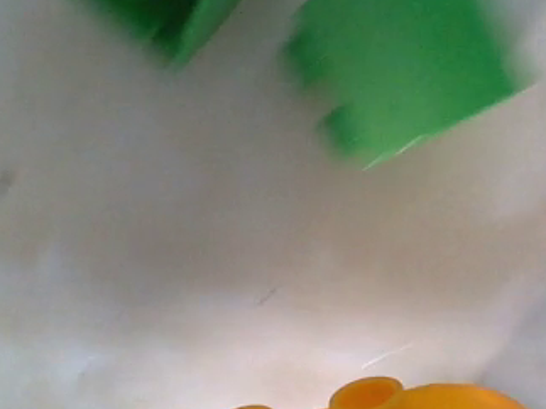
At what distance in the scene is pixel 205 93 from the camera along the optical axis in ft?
0.47

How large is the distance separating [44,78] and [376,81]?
6.9 centimetres

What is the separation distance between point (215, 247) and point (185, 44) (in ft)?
0.14

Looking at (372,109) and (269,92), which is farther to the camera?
(269,92)

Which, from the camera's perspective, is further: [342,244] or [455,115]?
[342,244]

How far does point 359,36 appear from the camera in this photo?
0.392 ft

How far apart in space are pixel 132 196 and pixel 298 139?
0.122 ft

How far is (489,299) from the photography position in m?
0.15

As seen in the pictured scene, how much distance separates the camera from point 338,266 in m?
0.15

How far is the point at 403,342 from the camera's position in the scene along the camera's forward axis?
0.480 feet

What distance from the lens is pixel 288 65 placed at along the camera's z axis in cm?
14.1

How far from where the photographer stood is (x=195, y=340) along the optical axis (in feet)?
0.48

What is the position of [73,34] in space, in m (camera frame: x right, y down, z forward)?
(-0.040, -0.034, 0.144)

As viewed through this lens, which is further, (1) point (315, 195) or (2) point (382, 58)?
(1) point (315, 195)

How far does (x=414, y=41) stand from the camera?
115 millimetres

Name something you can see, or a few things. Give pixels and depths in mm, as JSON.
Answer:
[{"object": "loose bricks", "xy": [399, 54], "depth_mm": 116}]

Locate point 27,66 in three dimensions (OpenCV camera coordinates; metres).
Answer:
(-0.049, -0.028, 0.145)

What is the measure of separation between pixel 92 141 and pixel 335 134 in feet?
0.17
